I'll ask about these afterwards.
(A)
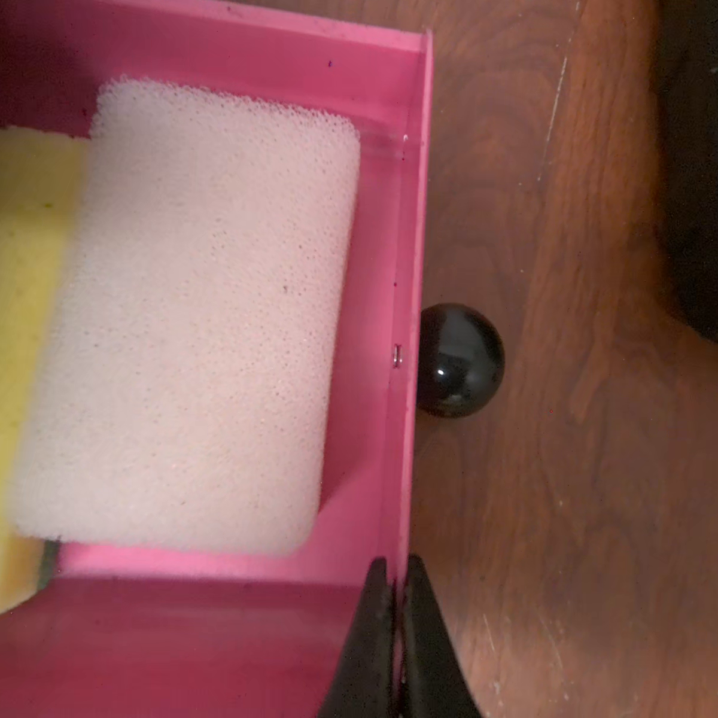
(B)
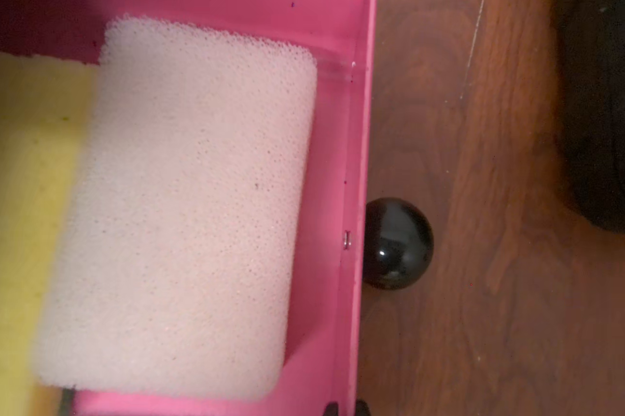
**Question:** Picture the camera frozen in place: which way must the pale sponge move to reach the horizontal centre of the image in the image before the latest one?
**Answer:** right

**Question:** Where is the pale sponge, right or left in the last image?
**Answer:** left

